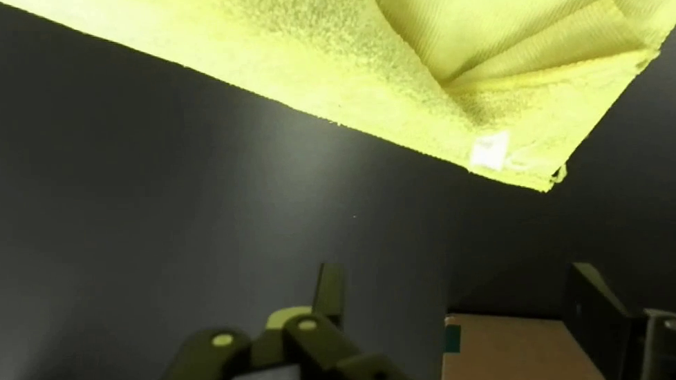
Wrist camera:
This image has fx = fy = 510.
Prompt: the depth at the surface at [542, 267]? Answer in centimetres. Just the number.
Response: 34.2

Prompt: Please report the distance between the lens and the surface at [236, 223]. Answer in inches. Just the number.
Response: 14.9

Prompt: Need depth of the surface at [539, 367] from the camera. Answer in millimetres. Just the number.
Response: 354

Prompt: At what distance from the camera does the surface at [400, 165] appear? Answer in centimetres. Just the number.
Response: 29.7

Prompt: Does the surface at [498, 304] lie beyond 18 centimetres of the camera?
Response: Yes.

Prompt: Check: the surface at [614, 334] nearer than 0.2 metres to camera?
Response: Yes.

